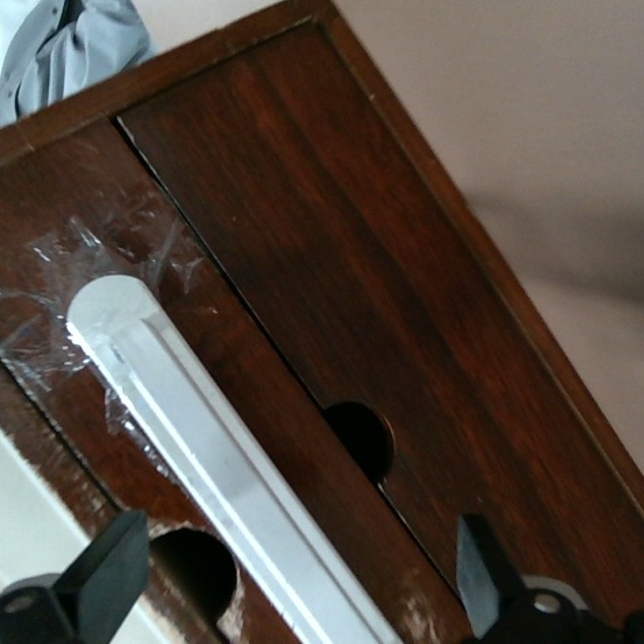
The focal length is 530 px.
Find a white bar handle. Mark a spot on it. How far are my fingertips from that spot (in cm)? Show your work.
Where the fingertips would meet: pixel (299, 493), depth ≈ 16.3 cm
White bar handle: pixel (192, 414), depth ≈ 18.9 cm
Forward = object depth − fingertip depth = 18.9 − 16.3 = 2.6 cm
Right of the fingertips ≈ -4.0 cm
Down from the fingertips ≈ -2.0 cm
Straight-line distance = √(forward² + right² + down²) = √(2.6² + (-4.0)² + (-2.0)²) = 5.2 cm
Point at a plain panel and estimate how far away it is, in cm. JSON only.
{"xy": [390, 263], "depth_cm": 24.9}
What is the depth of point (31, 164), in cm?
19.5
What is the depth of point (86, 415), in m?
0.192
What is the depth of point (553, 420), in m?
0.276
